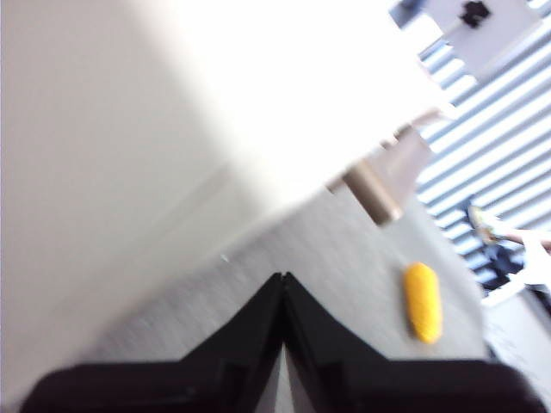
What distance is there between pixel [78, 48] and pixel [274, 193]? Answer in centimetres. Estimated: 7.1 centimetres.
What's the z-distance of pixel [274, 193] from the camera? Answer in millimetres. That's 116 millimetres.
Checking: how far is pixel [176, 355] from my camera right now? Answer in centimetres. Looks like 27.2 centimetres.
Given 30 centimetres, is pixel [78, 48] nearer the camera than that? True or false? true
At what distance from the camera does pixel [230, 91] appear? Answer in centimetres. It's about 11.4 centimetres away.
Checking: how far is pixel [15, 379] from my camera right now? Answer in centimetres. That's 14.7 centimetres.
